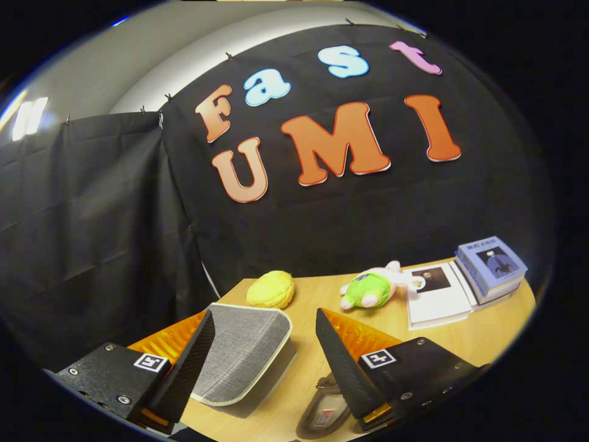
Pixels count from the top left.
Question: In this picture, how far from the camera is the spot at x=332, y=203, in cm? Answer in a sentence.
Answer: The range from the camera to the spot at x=332, y=203 is 79.1 cm.

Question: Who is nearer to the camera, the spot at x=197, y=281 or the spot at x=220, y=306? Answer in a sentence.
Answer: Checking the spot at x=197, y=281 against the spot at x=220, y=306, the one with less depth is the spot at x=220, y=306.

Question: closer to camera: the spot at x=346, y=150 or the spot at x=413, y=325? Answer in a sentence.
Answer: Of the spot at x=346, y=150 and the spot at x=413, y=325, the lower depth value goes to the spot at x=413, y=325.

